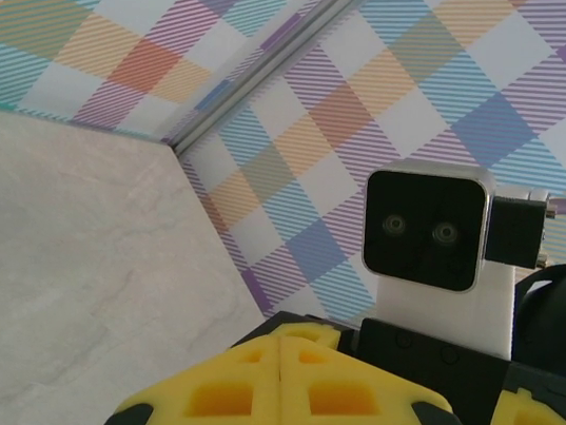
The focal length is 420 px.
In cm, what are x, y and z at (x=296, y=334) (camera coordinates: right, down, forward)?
(0.5, 4.2, 14.4)

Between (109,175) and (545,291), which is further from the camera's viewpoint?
(109,175)

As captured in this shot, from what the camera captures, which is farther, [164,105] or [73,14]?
[164,105]

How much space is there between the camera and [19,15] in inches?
17.47

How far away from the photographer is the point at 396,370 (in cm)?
15.2

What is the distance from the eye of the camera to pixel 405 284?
0.514 feet

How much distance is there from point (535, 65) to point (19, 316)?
0.740 m

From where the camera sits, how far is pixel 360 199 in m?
0.727

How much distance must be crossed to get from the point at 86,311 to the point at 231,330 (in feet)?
0.776

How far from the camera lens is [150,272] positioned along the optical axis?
0.561m

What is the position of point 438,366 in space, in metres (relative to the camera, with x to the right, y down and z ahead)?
(0.054, 0.053, 0.145)

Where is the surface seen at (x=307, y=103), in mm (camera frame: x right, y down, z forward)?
(45, -202, 766)

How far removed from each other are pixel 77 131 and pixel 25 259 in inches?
10.04

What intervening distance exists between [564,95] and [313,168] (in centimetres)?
40.1

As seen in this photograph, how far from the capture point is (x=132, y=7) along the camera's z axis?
1.702ft

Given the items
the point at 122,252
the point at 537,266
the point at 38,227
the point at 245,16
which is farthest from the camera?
the point at 245,16

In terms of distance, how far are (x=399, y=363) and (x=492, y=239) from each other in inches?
2.16

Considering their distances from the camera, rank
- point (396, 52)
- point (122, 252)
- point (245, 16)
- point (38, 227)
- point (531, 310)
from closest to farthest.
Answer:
point (531, 310) → point (38, 227) → point (122, 252) → point (245, 16) → point (396, 52)

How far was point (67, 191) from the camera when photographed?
0.524m

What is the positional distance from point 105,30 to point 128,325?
37.4 cm

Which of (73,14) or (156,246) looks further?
(156,246)

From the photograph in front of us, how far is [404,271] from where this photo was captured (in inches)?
6.02

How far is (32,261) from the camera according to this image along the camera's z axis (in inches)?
16.85
